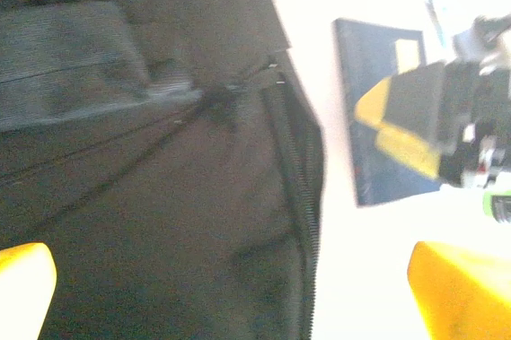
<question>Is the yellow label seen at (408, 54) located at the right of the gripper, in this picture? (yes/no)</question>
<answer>Yes.</answer>
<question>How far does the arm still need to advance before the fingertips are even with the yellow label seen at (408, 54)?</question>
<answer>13.0 in.</answer>
